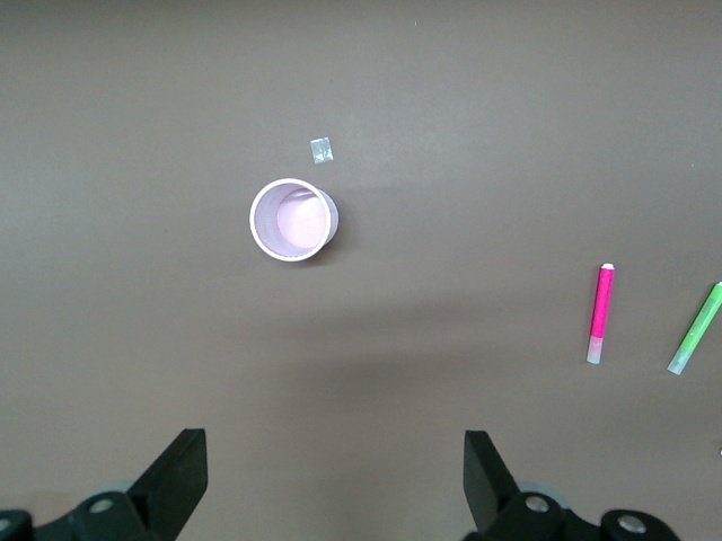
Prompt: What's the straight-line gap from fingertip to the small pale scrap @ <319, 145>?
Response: approximately 447mm

